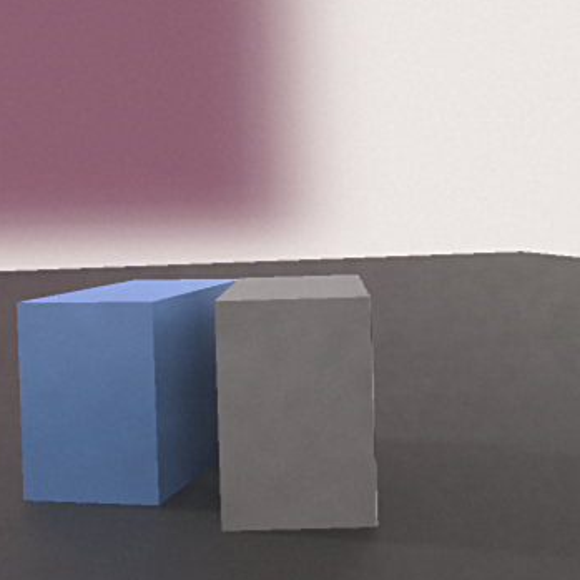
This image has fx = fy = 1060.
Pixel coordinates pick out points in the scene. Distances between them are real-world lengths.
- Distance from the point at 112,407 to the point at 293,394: 0.071 m
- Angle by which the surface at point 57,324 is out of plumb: 0 deg
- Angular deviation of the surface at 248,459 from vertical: 0 deg
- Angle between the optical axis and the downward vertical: 85 deg
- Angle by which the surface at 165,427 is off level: 90 deg
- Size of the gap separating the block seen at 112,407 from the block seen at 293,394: 0.007 m
